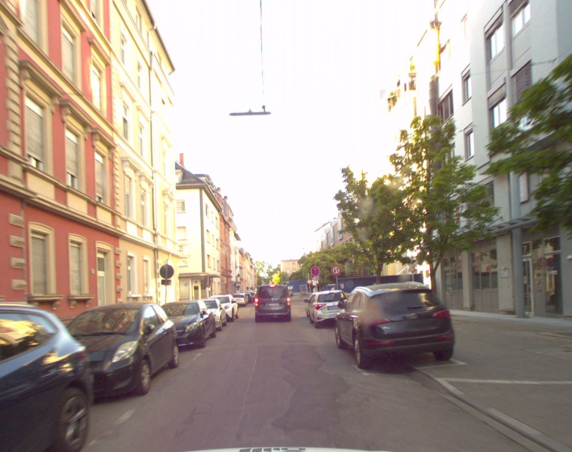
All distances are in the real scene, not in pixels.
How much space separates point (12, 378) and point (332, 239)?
65.2 meters

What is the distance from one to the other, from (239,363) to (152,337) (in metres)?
2.41

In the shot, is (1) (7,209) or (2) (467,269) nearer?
(1) (7,209)

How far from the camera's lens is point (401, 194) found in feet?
50.5

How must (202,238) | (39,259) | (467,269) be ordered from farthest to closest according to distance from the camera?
(202,238) → (467,269) → (39,259)

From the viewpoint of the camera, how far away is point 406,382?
269 inches

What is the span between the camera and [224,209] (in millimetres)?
64345

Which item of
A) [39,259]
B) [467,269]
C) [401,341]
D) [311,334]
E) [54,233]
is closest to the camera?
[401,341]

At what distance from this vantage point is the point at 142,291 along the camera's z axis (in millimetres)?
20530

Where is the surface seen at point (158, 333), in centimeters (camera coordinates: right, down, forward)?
(-239, 198, 739)

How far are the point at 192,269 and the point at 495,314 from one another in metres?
30.3

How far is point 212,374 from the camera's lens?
777cm

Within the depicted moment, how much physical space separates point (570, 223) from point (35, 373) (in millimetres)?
8833

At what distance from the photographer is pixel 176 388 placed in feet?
21.8

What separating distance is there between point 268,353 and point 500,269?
13166 millimetres

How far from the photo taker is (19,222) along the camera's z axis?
10284 millimetres

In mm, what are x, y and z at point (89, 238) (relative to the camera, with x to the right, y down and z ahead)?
(-7209, 451, 14896)

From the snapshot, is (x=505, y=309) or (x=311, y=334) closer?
(x=311, y=334)

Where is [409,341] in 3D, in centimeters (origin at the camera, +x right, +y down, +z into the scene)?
(227, 211, 758)

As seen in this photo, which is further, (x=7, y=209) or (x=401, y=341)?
(x=7, y=209)

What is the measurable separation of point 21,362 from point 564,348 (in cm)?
957

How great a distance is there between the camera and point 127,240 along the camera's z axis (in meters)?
19.0

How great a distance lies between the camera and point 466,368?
7.29 metres
